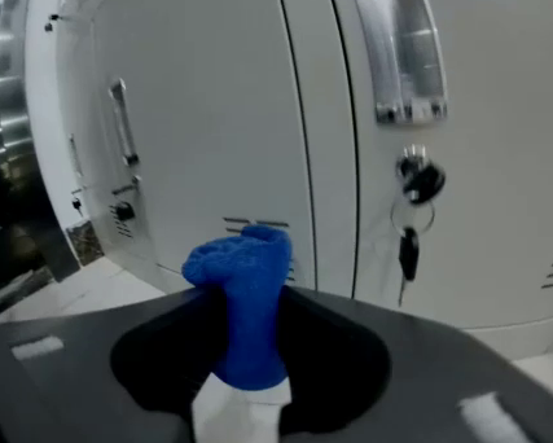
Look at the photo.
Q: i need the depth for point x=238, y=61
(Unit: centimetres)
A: Roughly 11.4 centimetres
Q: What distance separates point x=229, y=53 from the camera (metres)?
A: Roughly 0.113 metres
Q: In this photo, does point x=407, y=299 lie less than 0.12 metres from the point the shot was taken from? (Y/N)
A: N
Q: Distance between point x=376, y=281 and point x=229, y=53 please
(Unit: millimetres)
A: Roughly 216 millimetres
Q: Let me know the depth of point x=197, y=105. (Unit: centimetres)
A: Roughly 14.2 centimetres
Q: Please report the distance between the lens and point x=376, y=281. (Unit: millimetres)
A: Roughly 157 millimetres
